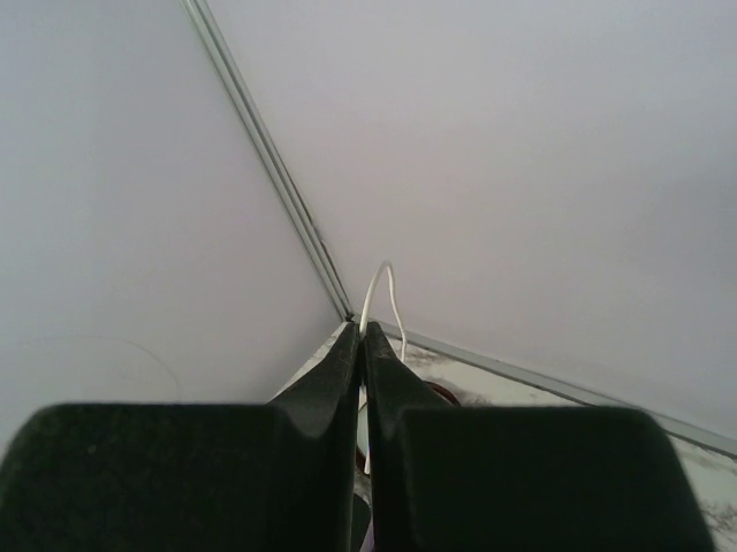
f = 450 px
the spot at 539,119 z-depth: 516 millimetres.
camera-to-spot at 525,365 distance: 828 millimetres.
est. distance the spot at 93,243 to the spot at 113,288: 80 millimetres.
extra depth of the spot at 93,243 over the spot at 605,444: 677 millimetres.
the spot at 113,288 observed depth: 742 millimetres.
